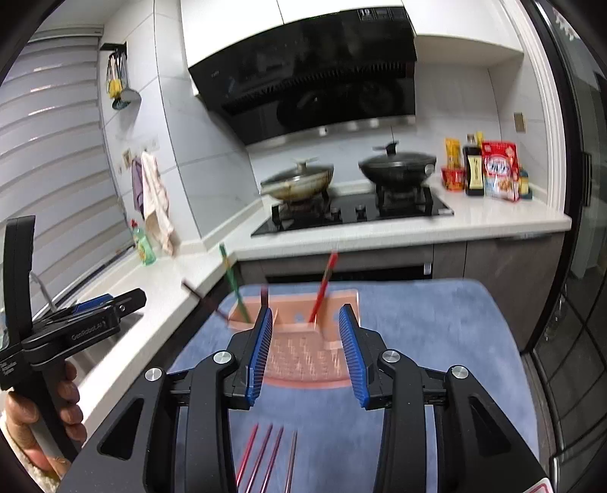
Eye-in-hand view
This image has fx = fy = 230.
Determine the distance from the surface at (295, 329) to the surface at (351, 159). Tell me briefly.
About 106 cm apart.

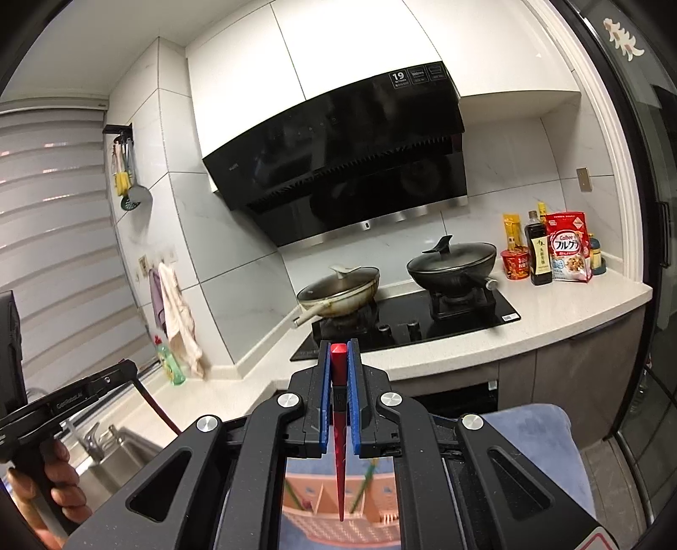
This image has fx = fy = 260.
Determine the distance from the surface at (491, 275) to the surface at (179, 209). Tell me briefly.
About 125 cm apart.

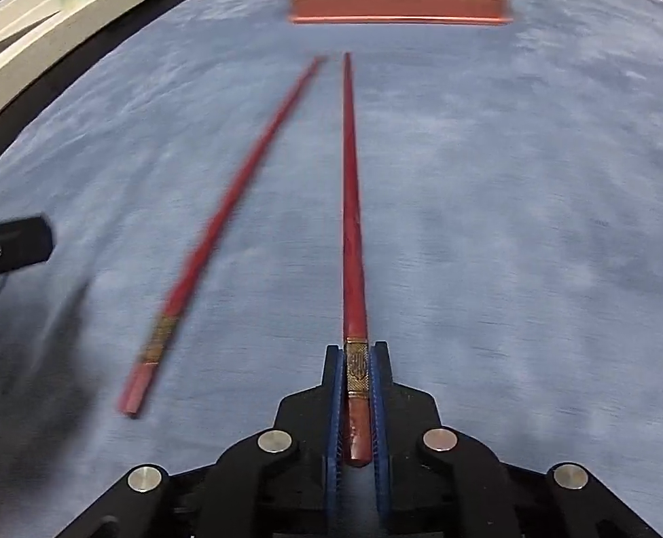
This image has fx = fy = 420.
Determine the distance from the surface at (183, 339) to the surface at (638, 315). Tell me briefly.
About 17 cm apart.

